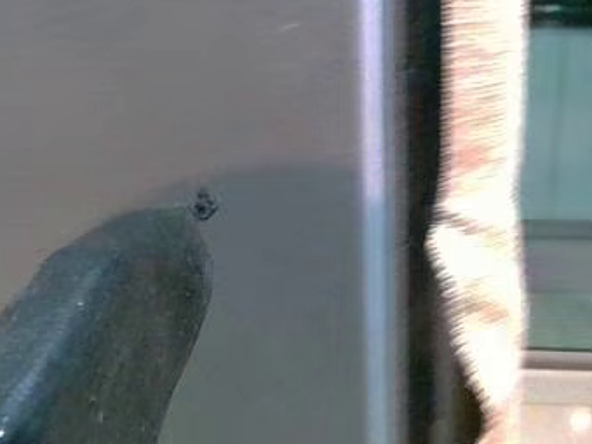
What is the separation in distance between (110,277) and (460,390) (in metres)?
0.16

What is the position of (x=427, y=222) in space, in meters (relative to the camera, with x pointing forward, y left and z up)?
(0.200, -0.038, 0.000)

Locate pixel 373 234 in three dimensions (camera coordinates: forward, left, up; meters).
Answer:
(0.197, -0.022, -0.003)

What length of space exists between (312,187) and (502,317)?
2.76 inches

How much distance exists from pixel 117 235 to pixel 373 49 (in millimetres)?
110

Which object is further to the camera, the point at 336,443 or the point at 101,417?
the point at 336,443

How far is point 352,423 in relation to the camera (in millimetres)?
224

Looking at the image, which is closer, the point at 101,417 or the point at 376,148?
the point at 101,417

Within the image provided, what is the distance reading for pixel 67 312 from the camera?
7.0 cm

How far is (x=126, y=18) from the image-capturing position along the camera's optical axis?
7.10 inches

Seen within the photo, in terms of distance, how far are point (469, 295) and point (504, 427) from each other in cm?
4.7

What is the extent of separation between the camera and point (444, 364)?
213 mm

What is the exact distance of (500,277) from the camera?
20.5 centimetres

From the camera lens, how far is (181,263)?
0.09 m

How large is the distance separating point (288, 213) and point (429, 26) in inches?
2.47

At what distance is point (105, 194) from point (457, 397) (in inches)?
4.69

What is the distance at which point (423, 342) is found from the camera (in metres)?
0.21

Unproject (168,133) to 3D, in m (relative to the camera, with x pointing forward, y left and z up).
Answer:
(0.192, 0.034, 0.024)

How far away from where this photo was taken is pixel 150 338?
0.08 meters

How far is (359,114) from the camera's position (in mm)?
183
